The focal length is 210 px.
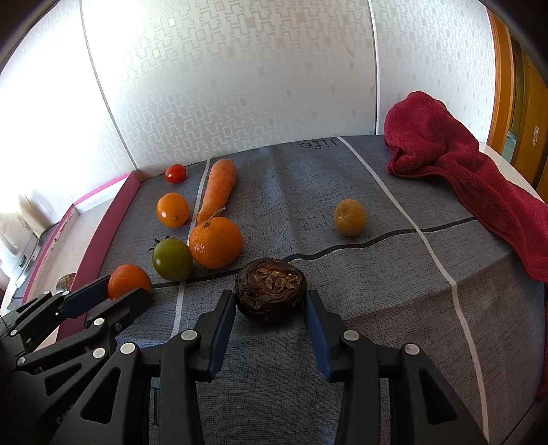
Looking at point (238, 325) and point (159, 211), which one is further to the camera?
point (159, 211)

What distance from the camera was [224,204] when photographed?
0.638 ft

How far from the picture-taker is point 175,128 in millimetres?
248

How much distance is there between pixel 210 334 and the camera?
79mm

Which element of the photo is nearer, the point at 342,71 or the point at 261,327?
the point at 261,327

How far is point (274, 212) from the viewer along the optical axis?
0.18 meters

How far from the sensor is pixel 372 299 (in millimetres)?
116

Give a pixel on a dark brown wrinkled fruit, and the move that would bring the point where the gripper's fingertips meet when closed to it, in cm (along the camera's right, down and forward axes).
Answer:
[270,289], offset (-0.1, -0.9, -1.6)

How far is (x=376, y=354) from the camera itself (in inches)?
2.48

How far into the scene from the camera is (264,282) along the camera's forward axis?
11.6 centimetres

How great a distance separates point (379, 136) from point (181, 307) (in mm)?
340

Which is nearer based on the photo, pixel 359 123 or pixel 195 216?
pixel 195 216

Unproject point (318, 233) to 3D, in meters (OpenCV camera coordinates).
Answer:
(0.038, -0.004, 0.161)

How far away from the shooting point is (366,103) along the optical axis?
23.8cm

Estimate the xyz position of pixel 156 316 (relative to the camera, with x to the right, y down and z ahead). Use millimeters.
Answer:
(-86, 59, 136)

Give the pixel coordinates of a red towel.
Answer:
(455, 170)

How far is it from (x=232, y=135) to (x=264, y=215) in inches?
6.25

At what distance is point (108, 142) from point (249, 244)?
0.30 m

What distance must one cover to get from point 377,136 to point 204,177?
26.3 cm
